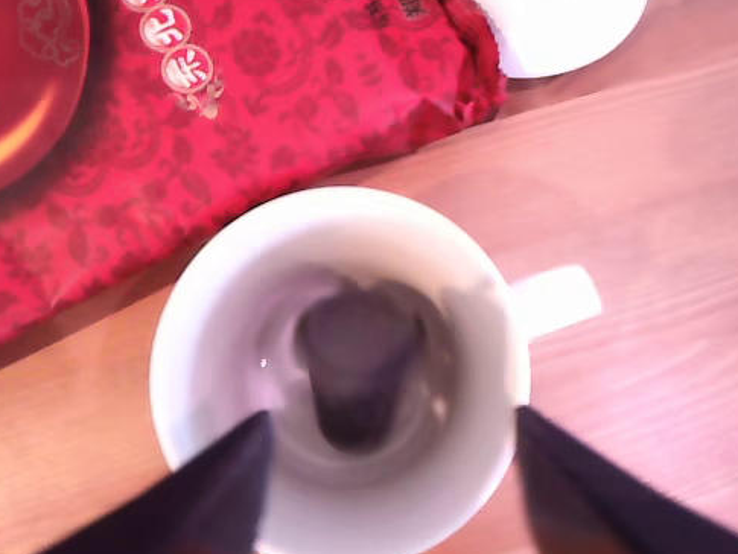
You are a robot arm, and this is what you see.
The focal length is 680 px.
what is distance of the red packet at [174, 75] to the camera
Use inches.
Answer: 7.5 in
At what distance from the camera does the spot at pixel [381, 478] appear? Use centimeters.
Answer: 17.4 cm
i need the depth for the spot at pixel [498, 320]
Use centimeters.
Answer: 15.1 cm
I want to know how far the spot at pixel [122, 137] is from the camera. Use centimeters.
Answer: 19.0 cm
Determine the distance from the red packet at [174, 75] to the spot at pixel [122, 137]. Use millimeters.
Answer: 23 mm
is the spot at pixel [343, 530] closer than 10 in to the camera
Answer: Yes
